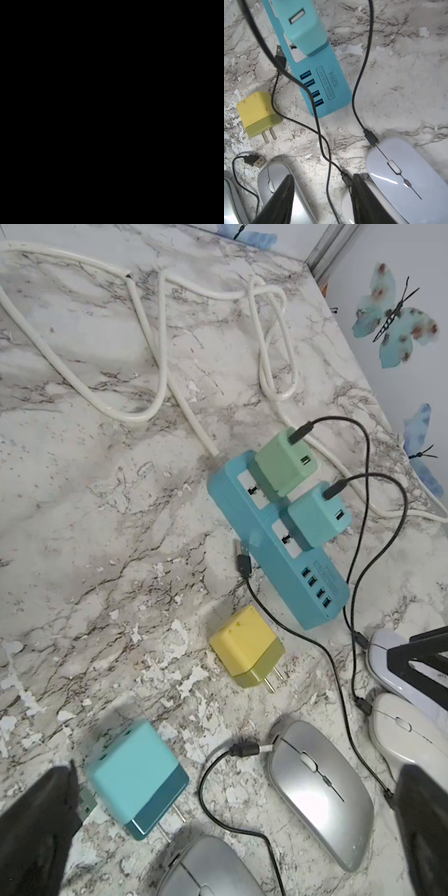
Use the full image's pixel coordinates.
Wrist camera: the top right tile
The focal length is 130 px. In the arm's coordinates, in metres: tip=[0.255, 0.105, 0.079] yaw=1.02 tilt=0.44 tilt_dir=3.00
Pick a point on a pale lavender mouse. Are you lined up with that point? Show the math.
Pale lavender mouse: at (410, 178)
Spot straight below the gripper: (330, 148)
Offset right in the picture ≈ 0.091 m
Offset up in the picture ≈ -0.020 m
Picture right, in the arm's axes = (cos(yaw), sin(yaw)) = (cos(1.02), sin(1.02)) = (0.523, 0.852)
Picture up, in the arm's axes = (-sin(yaw), cos(yaw)) = (-0.852, 0.523)
Move = offset right × picture right + offset up × picture up = 0.091 × (0.523, 0.852) + (-0.020) × (-0.852, 0.523) = (0.065, 0.067) m
New position = tip + move = (0.255, 0.105) + (0.065, 0.067) = (0.320, 0.172) m
Length of the move = √(0.065² + 0.067²) = 0.093 m
Lined up (within 0.02 m)? 0.093 ≥ 0.02, so no
